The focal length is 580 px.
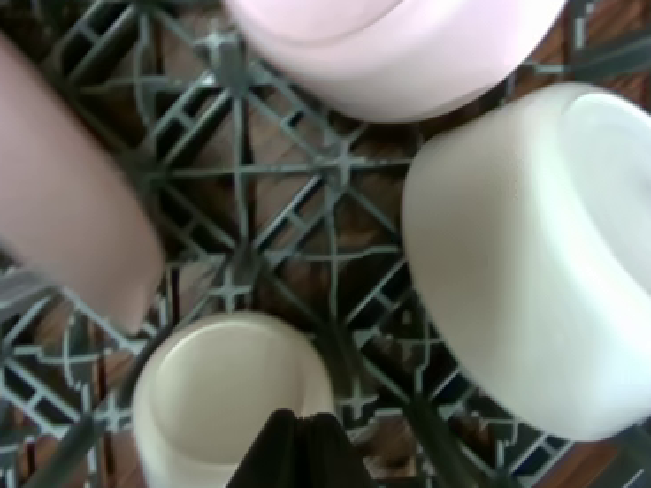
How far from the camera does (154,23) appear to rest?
242 mm

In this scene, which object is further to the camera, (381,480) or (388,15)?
(381,480)

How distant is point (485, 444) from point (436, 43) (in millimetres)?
189

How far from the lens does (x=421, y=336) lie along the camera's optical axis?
245 millimetres

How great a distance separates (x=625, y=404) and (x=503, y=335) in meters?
0.04

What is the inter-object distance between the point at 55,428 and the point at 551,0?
251 mm

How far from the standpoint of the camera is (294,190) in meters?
0.25

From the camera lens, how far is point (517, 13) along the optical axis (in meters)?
0.16

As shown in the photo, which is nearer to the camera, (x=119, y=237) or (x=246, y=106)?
(x=119, y=237)

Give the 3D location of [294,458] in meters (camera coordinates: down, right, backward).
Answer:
(0.029, -0.004, -0.078)

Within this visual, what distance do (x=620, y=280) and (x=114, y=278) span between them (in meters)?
0.12

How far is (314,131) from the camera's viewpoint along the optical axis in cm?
24.7

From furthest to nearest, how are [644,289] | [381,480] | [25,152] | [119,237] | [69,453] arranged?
[381,480] → [69,453] → [644,289] → [119,237] → [25,152]

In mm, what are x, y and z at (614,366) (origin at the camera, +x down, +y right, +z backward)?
(32, 76, -155)

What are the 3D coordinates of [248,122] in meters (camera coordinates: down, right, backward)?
(-0.053, -0.033, -0.247)

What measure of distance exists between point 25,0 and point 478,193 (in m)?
0.20

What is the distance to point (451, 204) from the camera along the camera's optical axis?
0.558ft

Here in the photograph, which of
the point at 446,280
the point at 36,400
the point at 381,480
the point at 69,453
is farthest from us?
the point at 381,480

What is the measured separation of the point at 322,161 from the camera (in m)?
0.24

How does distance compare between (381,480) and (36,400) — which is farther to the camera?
(381,480)

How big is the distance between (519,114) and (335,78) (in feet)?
0.18

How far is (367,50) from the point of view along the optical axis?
0.16 m

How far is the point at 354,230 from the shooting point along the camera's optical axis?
0.830ft
